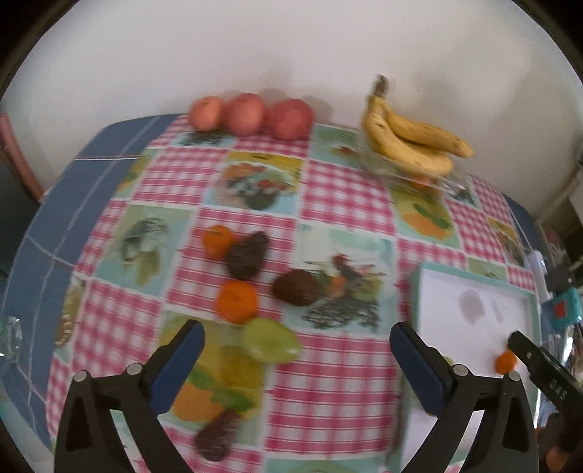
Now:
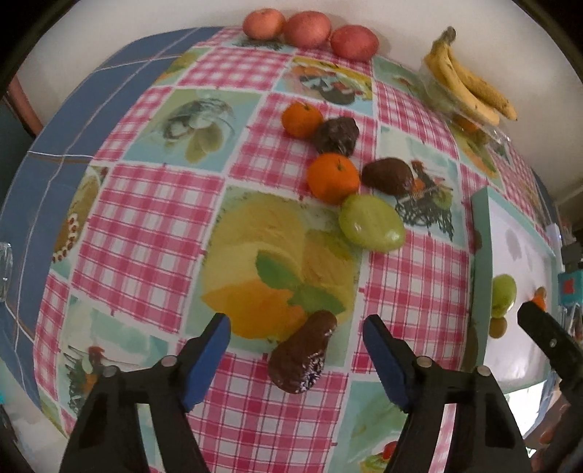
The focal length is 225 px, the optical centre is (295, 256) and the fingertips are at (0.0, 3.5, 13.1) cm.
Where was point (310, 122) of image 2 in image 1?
[222, 246]
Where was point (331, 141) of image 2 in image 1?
[234, 270]
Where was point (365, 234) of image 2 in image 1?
[261, 353]
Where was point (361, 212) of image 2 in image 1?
[255, 338]
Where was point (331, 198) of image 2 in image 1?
[236, 321]
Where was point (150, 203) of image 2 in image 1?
[116, 318]
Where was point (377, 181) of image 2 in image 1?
[284, 295]
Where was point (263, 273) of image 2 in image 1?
[192, 378]
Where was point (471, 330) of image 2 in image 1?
[400, 412]
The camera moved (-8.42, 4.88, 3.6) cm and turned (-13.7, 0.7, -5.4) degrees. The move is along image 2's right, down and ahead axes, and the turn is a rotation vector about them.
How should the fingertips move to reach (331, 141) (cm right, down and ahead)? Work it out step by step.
In image 1: (234, 270)
Lens distortion: noticeable, but triangulation still works here
With the camera's turn undone = (234, 270) rotated by (13.7, -0.7, 5.4) degrees = (231, 210)
Disparity in x = 231 - 331 = -100 px
Pixels from centre = 231 - 295 = -64 px
Depth = (focal length × move right - pixels from centre × move ahead) / disparity = (225 × (-8.42) - (-64) × 3.6) / (-100) = (-1894.5 - (-230.4)) / (-100) = -1664.1 / (-100) = 16.6 cm
Right of the camera ≈ 3.0 cm
Down from the camera ≈ -9.4 cm
From the fingertips = (right, down, depth) - fingertips = (3.0, -9.4, 16.6) - (0.0, 3.5, 13.1) = (3.0, -12.9, 3.5) cm
Between the fingers? no
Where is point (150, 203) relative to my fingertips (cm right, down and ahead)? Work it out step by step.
In image 1: (116, 318)
Lens distortion: too large to triangulate
Depth by eye ≈ 15.1 cm
Right of the camera ≈ -11.8 cm
Down from the camera ≈ -4.3 cm
From the fingertips = (right, down, depth) - fingertips = (-11.8, -4.3, 15.1) - (0.0, 3.5, 13.1) = (-11.8, -7.8, 2.0) cm
Between the fingers? no
